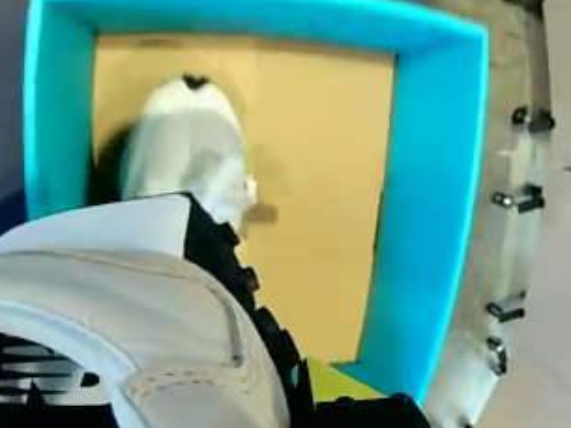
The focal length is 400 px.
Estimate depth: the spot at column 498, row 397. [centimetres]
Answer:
Approx. 158.3 cm.
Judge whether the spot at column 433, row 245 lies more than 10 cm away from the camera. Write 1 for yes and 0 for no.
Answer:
1
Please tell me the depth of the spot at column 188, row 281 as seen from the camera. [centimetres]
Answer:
Approx. 9.6 cm.
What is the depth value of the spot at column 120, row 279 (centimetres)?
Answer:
Approx. 8.8 cm.
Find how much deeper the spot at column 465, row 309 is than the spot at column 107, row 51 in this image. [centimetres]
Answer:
Approx. 121.7 cm.
